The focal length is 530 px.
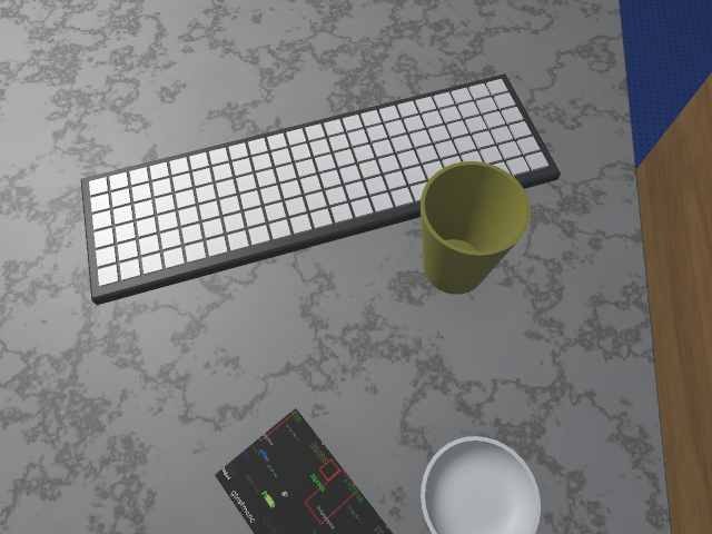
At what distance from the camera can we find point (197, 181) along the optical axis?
0.494 meters

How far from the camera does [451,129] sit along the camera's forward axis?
1.683 feet

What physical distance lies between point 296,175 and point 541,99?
0.874 feet

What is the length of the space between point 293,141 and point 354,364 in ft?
0.729

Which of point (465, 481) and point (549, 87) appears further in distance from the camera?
point (549, 87)

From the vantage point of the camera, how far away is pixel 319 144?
509mm

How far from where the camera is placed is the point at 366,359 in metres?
0.437

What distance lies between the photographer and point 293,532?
1.049 feet

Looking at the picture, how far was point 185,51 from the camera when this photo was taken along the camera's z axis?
0.587 m

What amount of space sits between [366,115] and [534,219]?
19.0 centimetres

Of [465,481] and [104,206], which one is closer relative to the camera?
[465,481]

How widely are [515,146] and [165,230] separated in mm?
334

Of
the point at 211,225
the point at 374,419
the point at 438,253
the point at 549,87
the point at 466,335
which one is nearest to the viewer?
the point at 438,253

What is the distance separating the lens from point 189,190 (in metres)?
0.490

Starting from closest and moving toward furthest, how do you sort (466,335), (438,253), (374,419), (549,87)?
(438,253), (374,419), (466,335), (549,87)

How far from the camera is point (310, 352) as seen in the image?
0.441m

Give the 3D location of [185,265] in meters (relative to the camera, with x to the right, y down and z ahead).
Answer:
(-0.148, -0.001, 0.461)

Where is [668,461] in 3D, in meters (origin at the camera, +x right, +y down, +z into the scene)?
(0.457, 0.284, 0.777)

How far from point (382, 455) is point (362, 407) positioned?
0.128ft

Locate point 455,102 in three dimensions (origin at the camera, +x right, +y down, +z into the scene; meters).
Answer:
(0.100, -0.164, 0.531)

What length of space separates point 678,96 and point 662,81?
55mm

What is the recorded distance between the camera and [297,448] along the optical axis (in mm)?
340

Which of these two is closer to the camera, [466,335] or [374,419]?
[374,419]
